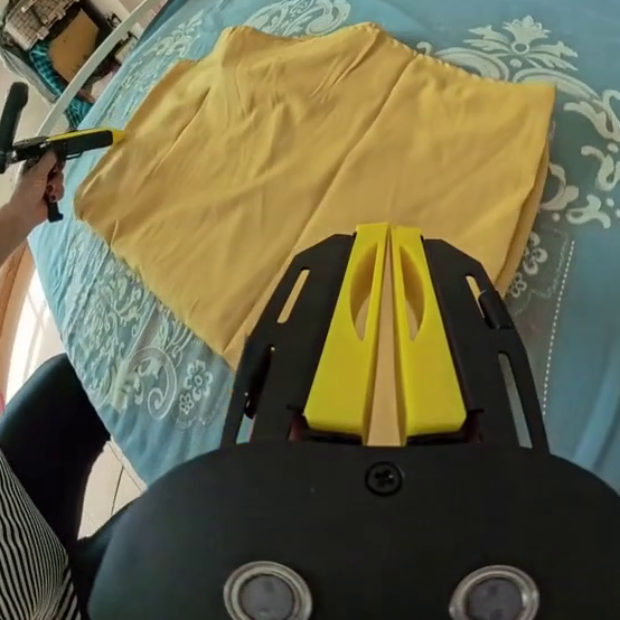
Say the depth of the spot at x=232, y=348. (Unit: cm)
27.1 centimetres
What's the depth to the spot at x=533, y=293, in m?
0.185 metres
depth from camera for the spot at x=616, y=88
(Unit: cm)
15.1 centimetres
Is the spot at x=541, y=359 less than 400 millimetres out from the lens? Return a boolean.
True
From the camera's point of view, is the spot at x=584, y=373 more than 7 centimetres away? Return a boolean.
True
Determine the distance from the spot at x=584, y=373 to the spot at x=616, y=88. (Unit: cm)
28.3 centimetres
